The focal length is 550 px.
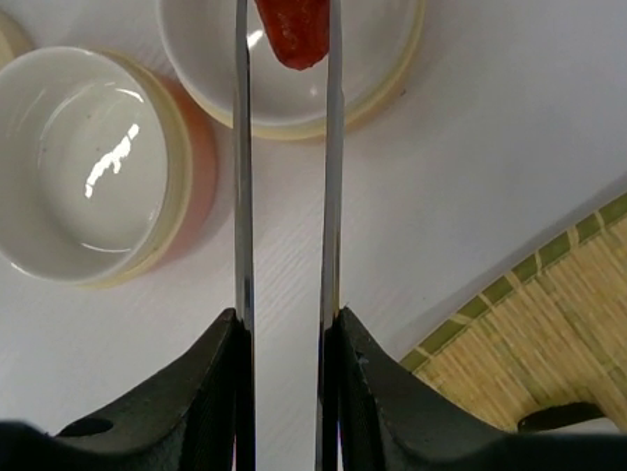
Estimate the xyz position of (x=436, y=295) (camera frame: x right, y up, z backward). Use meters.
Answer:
(0.061, -0.030, -0.274)

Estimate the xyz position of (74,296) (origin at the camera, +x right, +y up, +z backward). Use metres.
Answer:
(-0.138, -0.036, -0.313)

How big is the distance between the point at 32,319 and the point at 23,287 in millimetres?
20

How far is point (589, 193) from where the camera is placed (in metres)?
0.257

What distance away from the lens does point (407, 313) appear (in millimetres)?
277

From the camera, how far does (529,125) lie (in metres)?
0.260

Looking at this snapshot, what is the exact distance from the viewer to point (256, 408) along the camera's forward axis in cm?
29.7

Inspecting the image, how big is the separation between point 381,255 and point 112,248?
0.465ft

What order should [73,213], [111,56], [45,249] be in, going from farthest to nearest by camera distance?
[73,213] → [45,249] → [111,56]

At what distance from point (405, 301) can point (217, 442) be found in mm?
201

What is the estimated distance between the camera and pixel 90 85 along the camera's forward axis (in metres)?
0.280

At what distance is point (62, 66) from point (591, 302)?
0.272 metres

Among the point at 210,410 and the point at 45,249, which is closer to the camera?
the point at 210,410

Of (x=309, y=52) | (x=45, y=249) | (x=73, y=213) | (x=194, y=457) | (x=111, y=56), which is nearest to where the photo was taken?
(x=194, y=457)

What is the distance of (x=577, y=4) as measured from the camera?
25.3cm

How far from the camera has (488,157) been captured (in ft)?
0.869

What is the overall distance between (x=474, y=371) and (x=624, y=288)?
0.256ft

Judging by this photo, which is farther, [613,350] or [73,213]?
[73,213]

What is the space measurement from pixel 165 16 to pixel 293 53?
70mm

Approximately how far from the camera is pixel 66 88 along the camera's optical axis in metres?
0.276

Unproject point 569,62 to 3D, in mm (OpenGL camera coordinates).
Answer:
(118, 80, -255)

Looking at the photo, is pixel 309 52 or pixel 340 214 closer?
pixel 309 52

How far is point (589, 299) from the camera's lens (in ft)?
0.835
